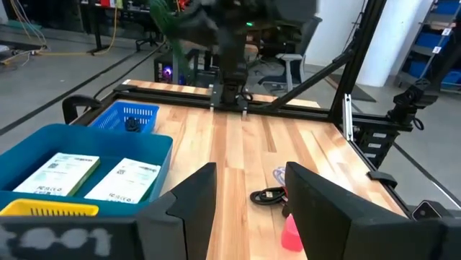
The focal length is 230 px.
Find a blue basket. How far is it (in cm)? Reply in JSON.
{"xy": [124, 110], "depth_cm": 62.0}
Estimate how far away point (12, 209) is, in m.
0.305
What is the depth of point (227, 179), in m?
0.489
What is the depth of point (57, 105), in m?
2.378
